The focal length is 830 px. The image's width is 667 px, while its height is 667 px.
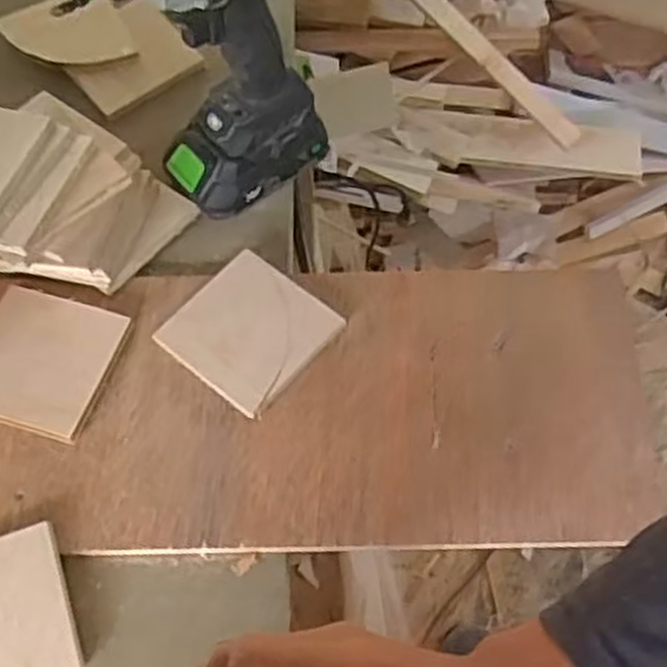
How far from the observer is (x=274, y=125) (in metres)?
0.645

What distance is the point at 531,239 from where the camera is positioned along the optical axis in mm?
1559

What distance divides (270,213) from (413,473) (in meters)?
0.247

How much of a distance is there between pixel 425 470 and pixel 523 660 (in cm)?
21.9

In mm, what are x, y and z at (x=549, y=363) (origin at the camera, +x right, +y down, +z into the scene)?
(157, 22, 595)

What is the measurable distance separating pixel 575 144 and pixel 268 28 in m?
0.926

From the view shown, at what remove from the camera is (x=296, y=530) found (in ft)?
1.802

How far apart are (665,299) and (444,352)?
3.293 ft

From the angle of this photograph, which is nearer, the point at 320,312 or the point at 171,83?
the point at 320,312

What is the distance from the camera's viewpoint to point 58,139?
0.581 metres

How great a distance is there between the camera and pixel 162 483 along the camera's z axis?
0.566 metres

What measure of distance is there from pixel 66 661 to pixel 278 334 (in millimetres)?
262

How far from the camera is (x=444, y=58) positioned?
55.28 inches

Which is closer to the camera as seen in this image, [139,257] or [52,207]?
[52,207]

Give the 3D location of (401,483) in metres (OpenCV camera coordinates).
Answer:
(0.047, 0.103, 0.560)

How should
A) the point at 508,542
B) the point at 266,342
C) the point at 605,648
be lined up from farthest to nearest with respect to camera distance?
1. the point at 266,342
2. the point at 508,542
3. the point at 605,648

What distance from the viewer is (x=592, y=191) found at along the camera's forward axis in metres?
1.602

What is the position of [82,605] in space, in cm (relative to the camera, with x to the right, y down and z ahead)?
(-16.3, 17.8, 53.5)

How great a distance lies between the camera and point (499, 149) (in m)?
1.432

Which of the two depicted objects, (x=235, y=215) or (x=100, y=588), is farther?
(x=235, y=215)

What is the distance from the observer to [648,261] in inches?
60.51

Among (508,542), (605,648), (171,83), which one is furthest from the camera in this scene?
(171,83)

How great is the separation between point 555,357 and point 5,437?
1.292 ft
